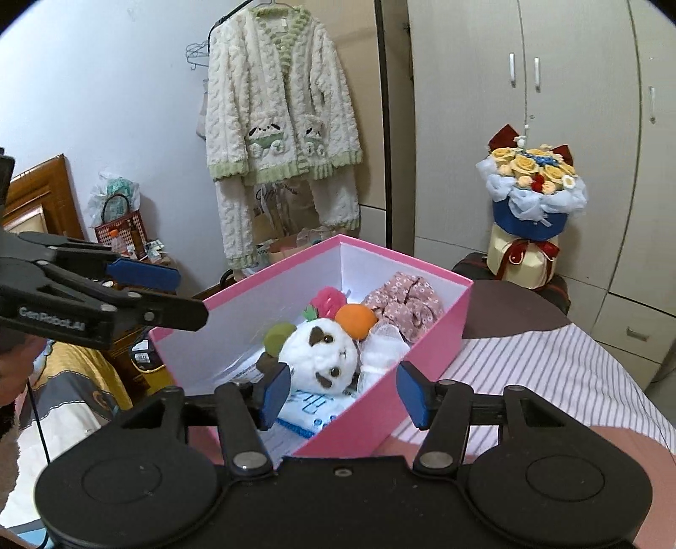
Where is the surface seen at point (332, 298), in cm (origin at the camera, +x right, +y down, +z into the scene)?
(-1.1, 0.0, 37.8)

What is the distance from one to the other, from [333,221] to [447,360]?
1027 mm

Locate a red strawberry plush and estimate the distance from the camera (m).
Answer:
(327, 300), 0.378 m

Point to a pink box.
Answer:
(426, 372)

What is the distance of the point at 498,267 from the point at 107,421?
1.146 meters

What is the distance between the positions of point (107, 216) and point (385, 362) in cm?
132.8

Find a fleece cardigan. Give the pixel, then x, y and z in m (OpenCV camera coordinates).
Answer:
(279, 126), at (-0.197, -0.548, 0.883)

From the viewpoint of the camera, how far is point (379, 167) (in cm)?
115.7

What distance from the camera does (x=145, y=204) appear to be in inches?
48.12

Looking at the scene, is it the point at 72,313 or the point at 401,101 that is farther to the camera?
the point at 401,101

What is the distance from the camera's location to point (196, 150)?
129.3 centimetres

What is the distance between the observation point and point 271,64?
0.780 metres

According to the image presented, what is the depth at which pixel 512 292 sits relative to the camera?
0.505 m

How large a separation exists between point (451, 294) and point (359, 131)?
1012 mm

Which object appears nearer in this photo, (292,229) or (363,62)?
(363,62)

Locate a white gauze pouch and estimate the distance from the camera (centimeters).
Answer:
(382,351), 29.7 centimeters

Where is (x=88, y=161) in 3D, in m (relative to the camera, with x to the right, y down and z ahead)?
(-1.095, -0.595, 0.932)

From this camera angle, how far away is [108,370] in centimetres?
89.9

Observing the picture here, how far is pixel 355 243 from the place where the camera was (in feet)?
1.396

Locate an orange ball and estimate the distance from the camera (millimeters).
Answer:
(355, 319), 331 millimeters

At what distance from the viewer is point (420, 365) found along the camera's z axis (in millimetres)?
274

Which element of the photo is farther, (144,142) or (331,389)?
(144,142)
